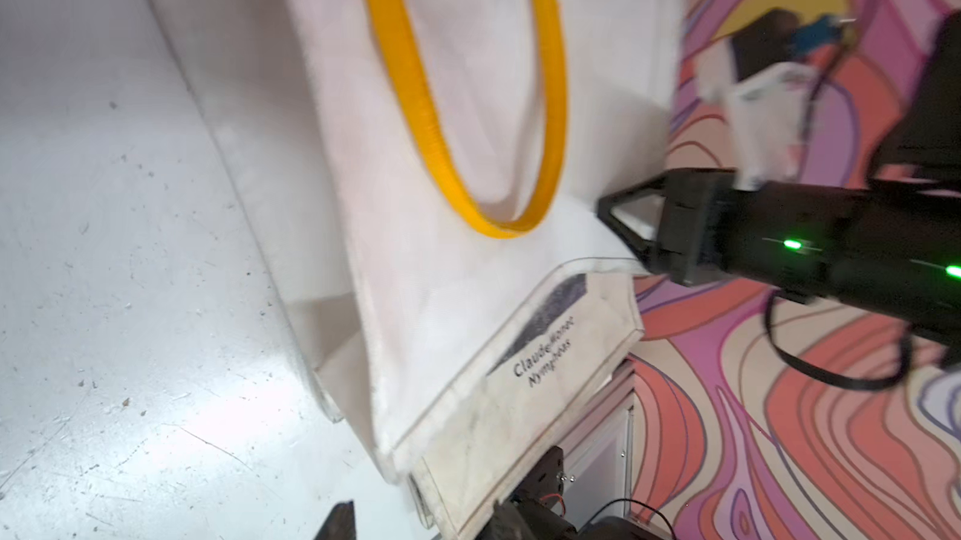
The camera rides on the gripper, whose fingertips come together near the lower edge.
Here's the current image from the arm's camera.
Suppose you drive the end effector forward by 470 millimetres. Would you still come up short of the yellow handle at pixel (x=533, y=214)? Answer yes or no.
no
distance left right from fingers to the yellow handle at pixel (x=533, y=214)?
right by 0.076 metres
